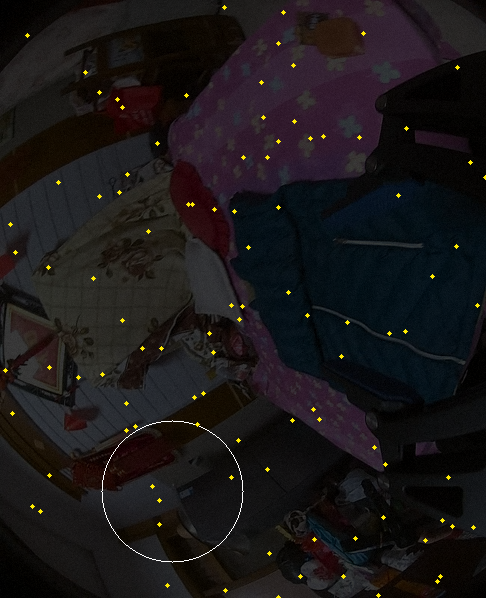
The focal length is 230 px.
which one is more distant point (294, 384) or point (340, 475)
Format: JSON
{"estimate": "point (340, 475)"}

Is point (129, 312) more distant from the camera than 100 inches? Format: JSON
{"estimate": false}

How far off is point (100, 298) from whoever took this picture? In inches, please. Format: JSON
{"estimate_in": 37.6}

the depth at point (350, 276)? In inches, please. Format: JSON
{"estimate_in": 15.7}

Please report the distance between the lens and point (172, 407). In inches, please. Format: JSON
{"estimate_in": 55.6}

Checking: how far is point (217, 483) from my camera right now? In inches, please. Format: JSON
{"estimate_in": 48.3}

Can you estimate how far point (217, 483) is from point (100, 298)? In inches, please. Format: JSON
{"estimate_in": 56.9}

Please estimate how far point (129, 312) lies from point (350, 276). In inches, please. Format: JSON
{"estimate_in": 43.3}

